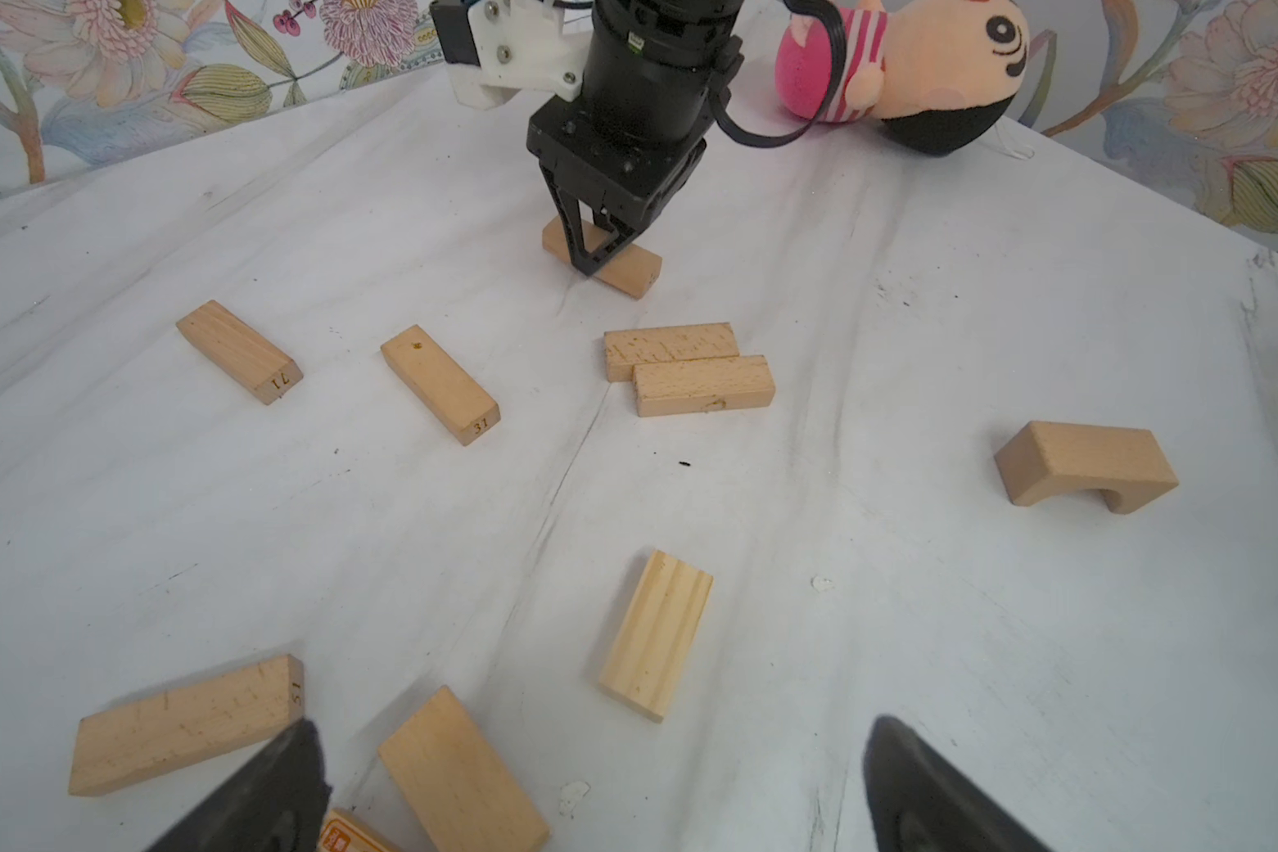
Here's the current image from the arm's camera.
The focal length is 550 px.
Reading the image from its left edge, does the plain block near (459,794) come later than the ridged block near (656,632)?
no
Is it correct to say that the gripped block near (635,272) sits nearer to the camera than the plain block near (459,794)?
no
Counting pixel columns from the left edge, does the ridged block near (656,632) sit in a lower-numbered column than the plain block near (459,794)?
no
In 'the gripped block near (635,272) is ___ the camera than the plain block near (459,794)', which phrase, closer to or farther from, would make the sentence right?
farther from
